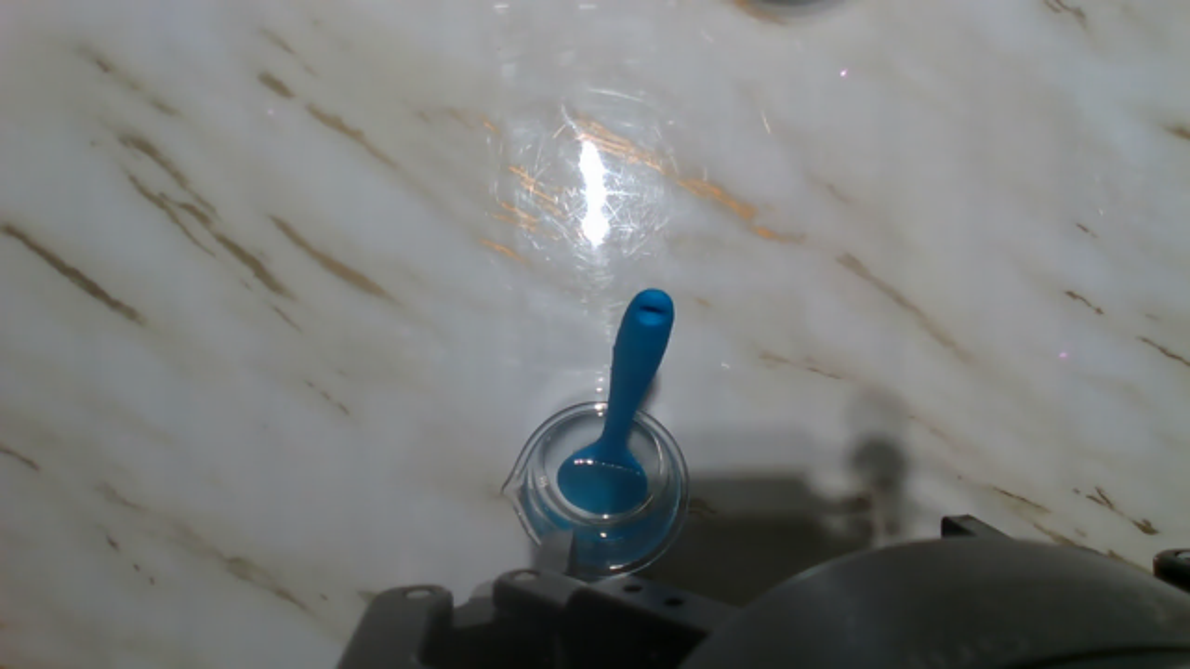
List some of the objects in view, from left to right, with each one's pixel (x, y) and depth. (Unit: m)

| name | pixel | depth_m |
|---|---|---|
| blue spoon | [603, 476] | 0.399 |
| clear glass beaker | [629, 541] | 0.406 |

